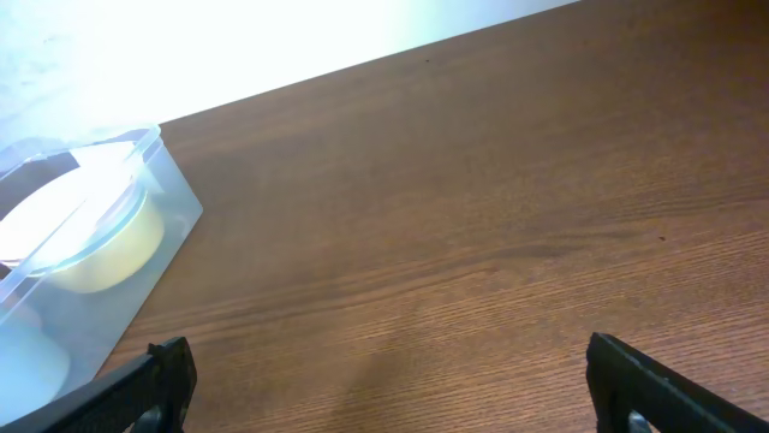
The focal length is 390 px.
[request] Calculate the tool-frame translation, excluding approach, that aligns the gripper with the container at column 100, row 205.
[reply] left: 0.202 m; down: 0.037 m
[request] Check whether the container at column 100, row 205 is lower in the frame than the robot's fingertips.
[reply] no
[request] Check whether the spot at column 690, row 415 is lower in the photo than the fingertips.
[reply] yes
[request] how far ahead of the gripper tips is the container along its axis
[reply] ~0.180 m
